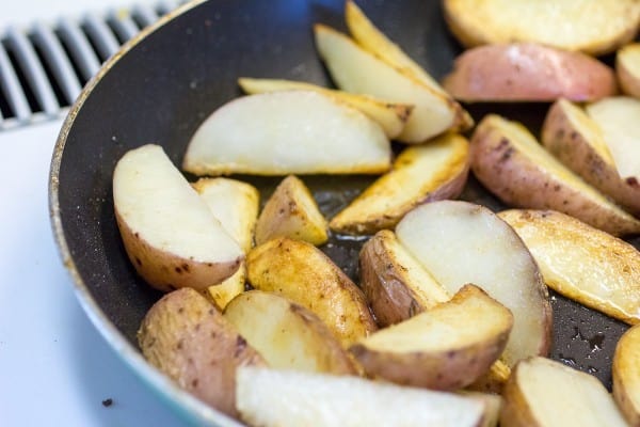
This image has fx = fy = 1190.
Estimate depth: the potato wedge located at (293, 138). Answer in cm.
39.8 cm
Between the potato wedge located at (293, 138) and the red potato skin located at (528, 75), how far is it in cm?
8.7 cm
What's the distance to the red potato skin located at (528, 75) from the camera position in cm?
41.8 cm
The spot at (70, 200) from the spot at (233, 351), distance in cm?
7.4 cm
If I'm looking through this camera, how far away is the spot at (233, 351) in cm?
30.8 cm
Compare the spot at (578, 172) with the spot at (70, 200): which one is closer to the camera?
the spot at (70, 200)
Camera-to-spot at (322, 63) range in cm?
44.3 cm
